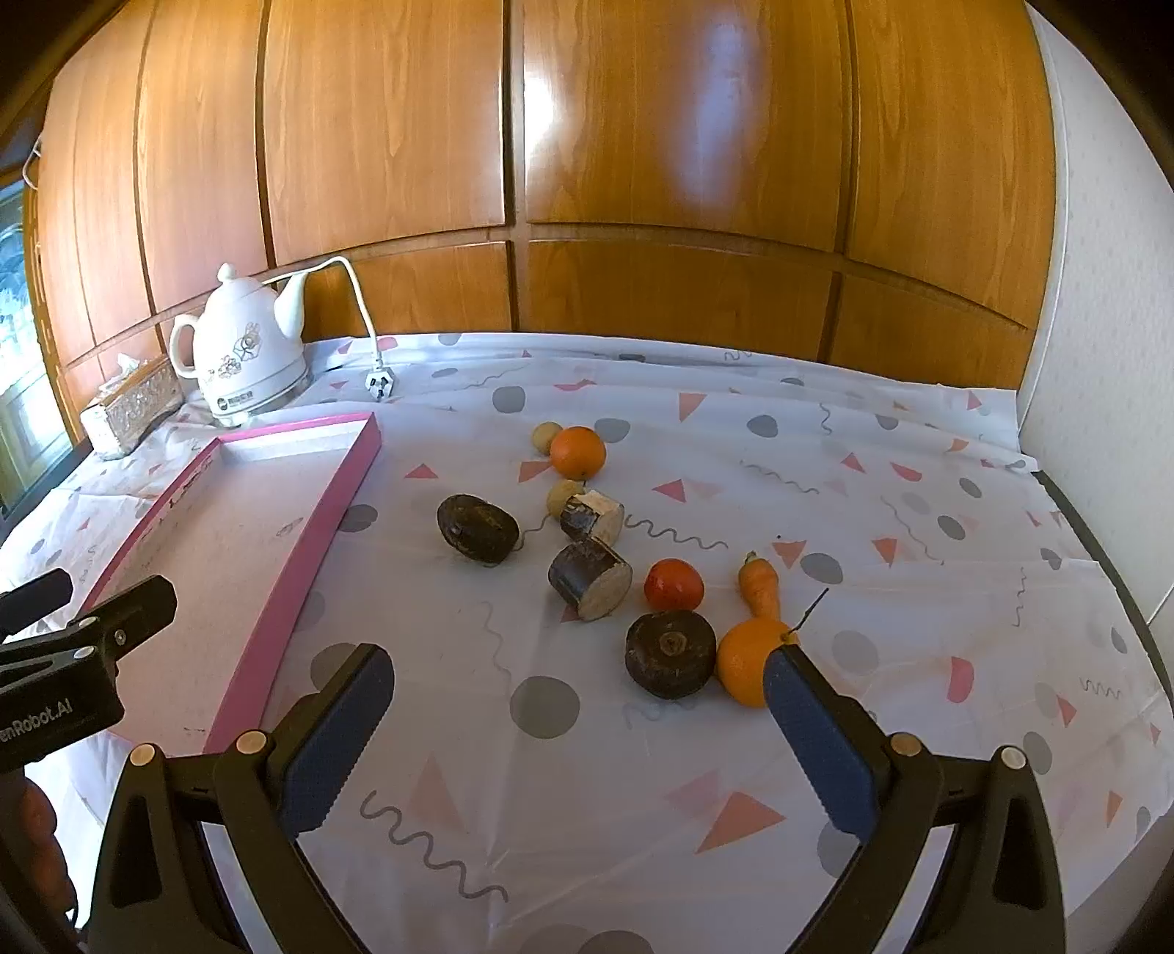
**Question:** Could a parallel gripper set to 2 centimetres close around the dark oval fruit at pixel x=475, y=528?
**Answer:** No.

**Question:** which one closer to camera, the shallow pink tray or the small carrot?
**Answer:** The small carrot sits closer.

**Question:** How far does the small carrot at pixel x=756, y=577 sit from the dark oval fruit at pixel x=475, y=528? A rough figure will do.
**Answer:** They're about 15 centimetres apart.

